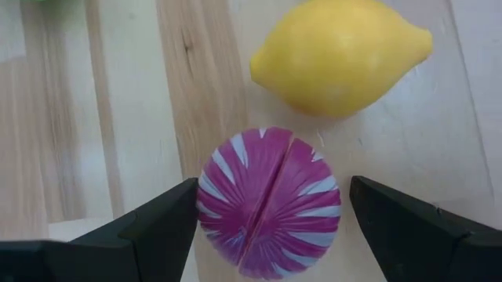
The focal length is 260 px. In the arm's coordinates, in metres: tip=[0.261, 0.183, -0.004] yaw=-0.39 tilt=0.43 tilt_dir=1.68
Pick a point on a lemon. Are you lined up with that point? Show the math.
Lemon: at (341, 55)
Going straight down, the gripper lands at: (276, 185)
Gap right in the image ~ 0.024 m
Gap up in the image ~ 0.045 m
Image right, in the arm's axes = (cos(yaw), sin(yaw)) = (cos(-0.39), sin(-0.39)) = (0.925, -0.380)
Image up, in the arm's axes = (-sin(yaw), cos(yaw)) = (0.380, 0.925)
Move = gap right * image right + gap up * image up = 0.024 * (0.925, -0.380) + 0.045 * (0.380, 0.925) = (0.039, 0.033) m
Target = tip + move = (0.261, 0.183) + (0.039, 0.033) = (0.300, 0.216) m
Distance to move = sqrt(0.039**2 + 0.033**2) = 0.051 m
Lined up (within 0.02 m)? 0.051 >= 0.02, so no
